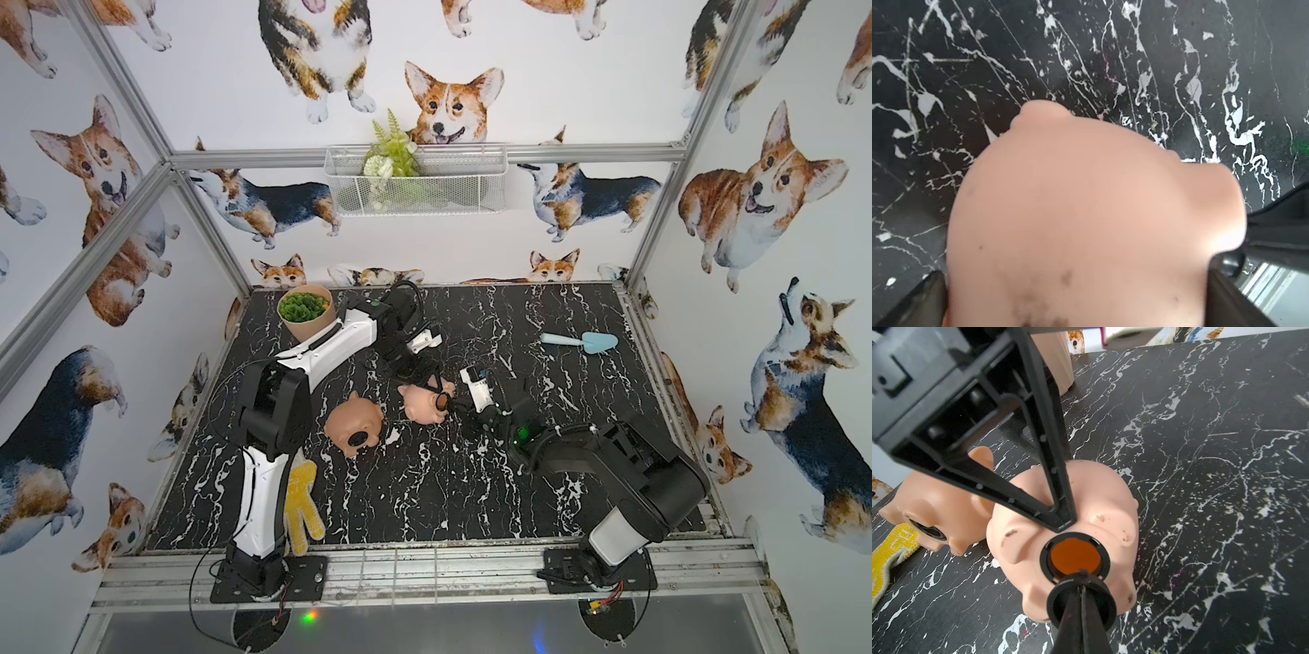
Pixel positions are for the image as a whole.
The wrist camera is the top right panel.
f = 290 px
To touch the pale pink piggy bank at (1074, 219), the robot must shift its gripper 0 mm left, 32 mm up and 4 mm back.
